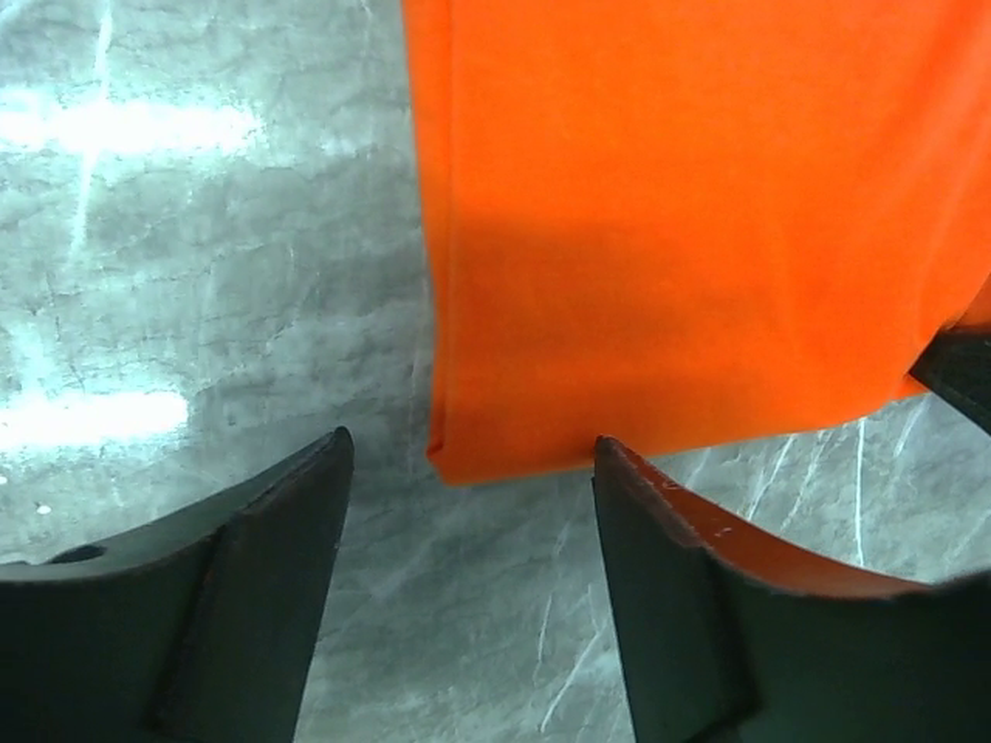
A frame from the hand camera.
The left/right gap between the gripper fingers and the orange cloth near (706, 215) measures 0.060m to the right.
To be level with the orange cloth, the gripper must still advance 0.050m.
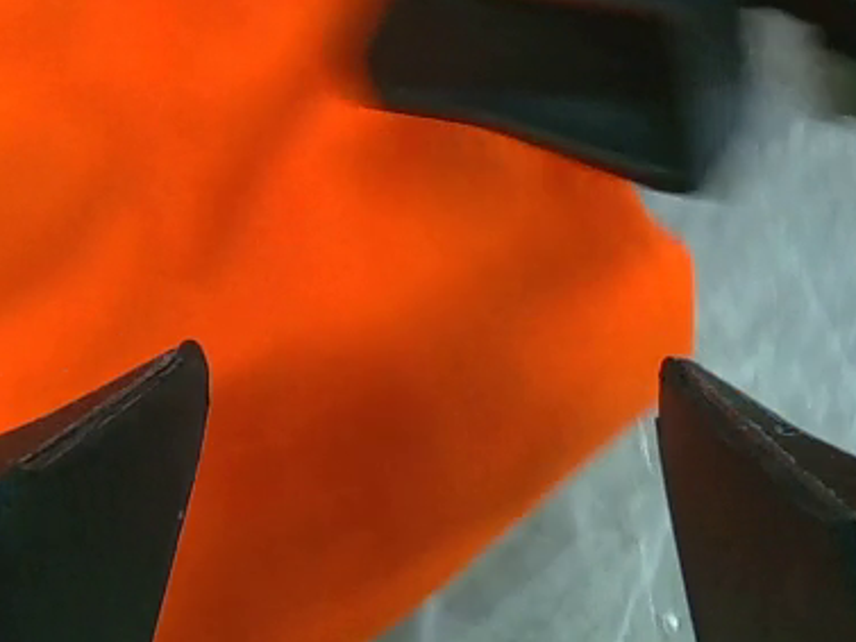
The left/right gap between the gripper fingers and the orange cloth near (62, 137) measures 0.086m to the left.
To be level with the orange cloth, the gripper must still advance 0.067m.
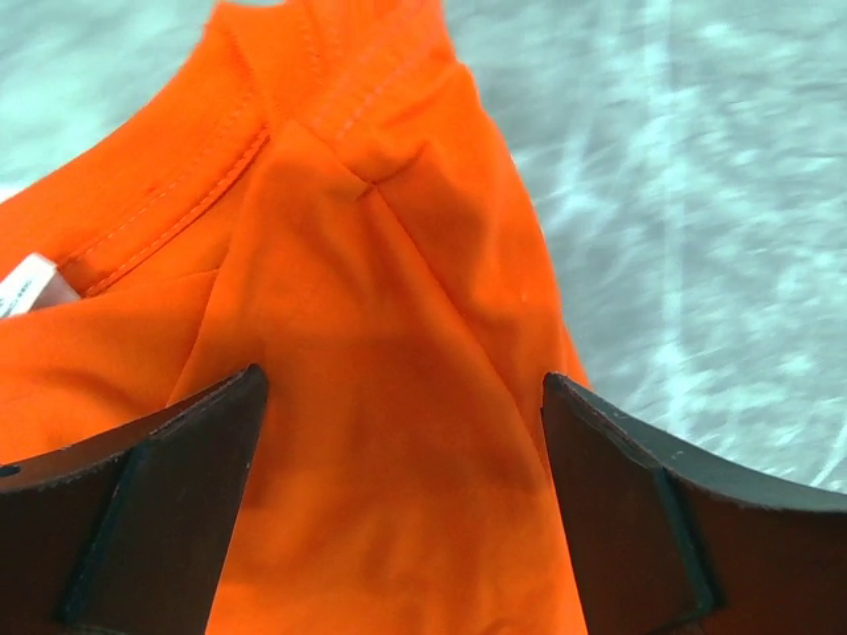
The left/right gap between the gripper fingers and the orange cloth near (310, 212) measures 0.026m to the left.
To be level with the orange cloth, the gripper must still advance 0.035m.
